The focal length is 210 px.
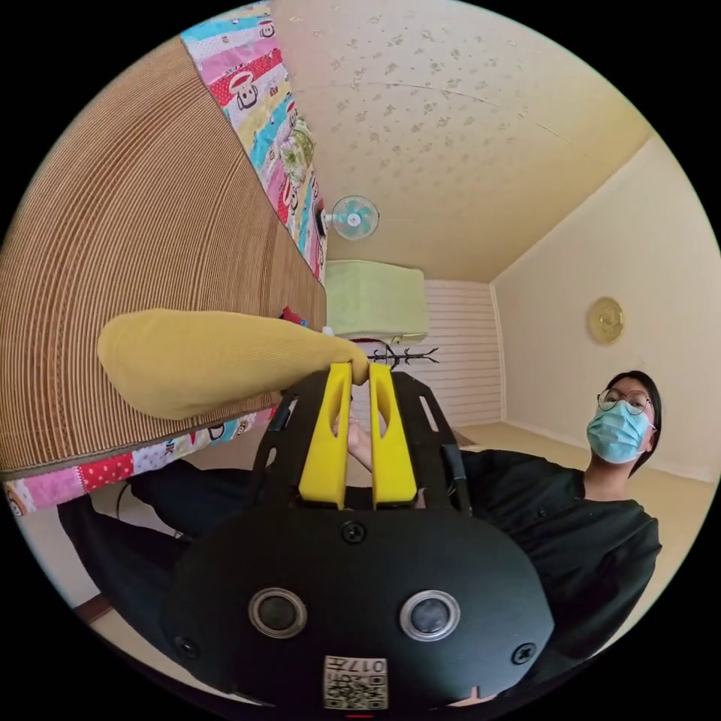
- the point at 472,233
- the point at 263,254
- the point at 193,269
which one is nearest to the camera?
the point at 193,269

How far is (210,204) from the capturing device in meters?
0.367

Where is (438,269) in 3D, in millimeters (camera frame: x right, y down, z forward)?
(1067, -1399, 2769)

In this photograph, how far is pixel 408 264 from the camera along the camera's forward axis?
265.4 centimetres

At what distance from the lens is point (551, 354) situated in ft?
6.106

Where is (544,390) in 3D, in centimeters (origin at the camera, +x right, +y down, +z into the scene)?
(212.9, 27.8, 196.0)

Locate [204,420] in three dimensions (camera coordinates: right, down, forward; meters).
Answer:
(-0.385, 0.128, 0.409)

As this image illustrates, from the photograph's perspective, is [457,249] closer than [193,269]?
No

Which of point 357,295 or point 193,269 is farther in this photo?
point 357,295

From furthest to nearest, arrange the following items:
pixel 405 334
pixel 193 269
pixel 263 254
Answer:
pixel 405 334
pixel 263 254
pixel 193 269

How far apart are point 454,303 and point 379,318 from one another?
132.7cm

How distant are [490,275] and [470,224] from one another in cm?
132.3

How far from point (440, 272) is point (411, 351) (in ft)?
4.183

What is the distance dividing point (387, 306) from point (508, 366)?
2.008 meters

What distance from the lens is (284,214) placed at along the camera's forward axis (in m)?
0.851

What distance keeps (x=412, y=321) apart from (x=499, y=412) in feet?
6.538

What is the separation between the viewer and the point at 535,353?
7.039 feet

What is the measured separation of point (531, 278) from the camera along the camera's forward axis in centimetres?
207.6

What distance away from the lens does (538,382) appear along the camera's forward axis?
207.9cm

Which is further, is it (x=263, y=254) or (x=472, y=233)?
(x=472, y=233)

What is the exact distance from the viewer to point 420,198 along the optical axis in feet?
4.954

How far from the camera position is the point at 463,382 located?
2.915 m

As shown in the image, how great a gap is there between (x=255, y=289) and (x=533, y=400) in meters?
3.017
